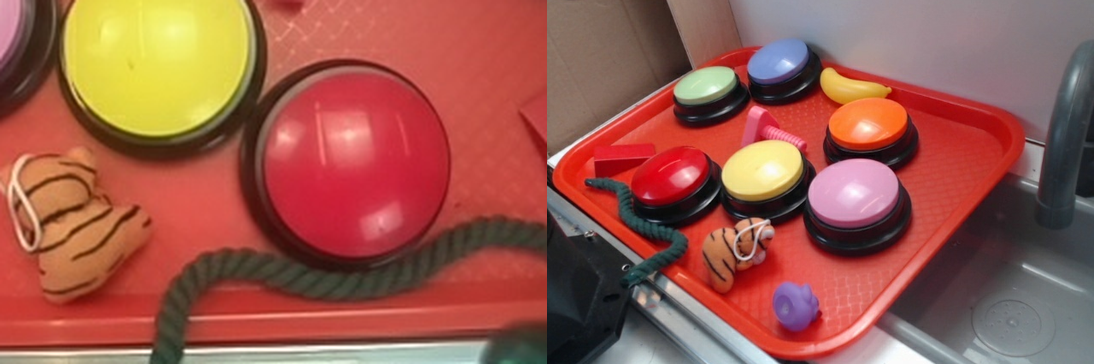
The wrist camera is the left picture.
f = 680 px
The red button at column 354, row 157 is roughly 3.1 in across.
